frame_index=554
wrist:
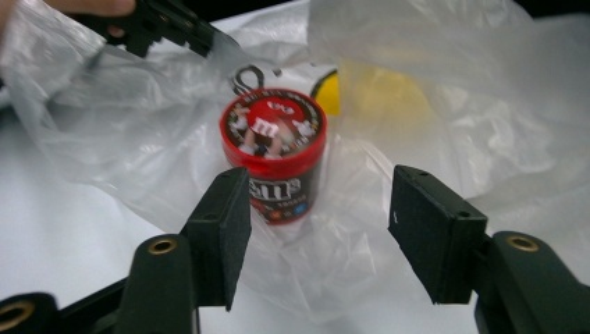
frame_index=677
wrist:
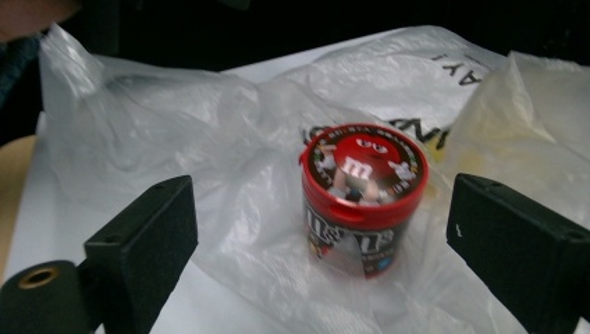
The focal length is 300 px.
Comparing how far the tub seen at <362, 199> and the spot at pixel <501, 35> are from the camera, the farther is the spot at pixel <501, 35>.
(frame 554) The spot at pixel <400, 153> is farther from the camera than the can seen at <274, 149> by 3.2 inches.
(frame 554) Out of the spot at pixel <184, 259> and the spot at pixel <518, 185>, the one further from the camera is the spot at pixel <518, 185>.
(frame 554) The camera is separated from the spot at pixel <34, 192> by 8.9 inches.
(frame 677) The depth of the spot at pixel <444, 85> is 9.8 inches.
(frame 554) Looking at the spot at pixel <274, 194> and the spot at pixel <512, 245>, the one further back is the spot at pixel <274, 194>.
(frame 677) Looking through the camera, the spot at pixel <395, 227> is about 6.0 inches away.
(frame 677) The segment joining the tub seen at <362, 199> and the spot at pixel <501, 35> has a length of 59.7 inches.
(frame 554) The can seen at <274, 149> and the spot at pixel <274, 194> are 1.3 inches apart.
